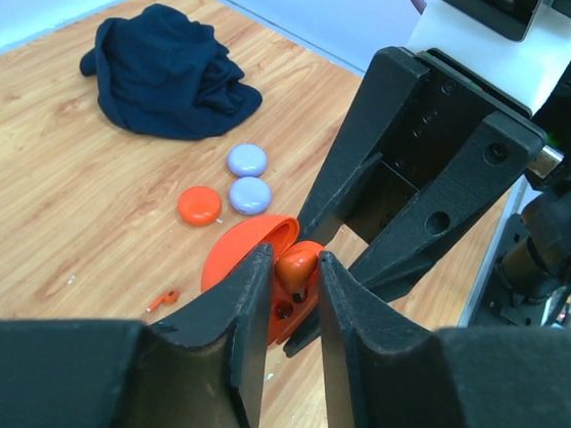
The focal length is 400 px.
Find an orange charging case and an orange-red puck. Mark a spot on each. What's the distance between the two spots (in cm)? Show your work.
Orange charging case: pixel (275, 229), depth ≈ 14.6 cm
Orange-red puck: pixel (200, 203), depth ≈ 45.0 cm
Difference across the image ≈ 9.9 cm
Depth difference = 45.0 − 14.6 = 30.4 cm
Total distance = √(difference across the image² + depth difference²) = √(9.9² + 30.4²) = 32.0 cm
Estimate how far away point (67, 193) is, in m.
0.451
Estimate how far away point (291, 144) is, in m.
0.554
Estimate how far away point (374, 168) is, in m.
0.182
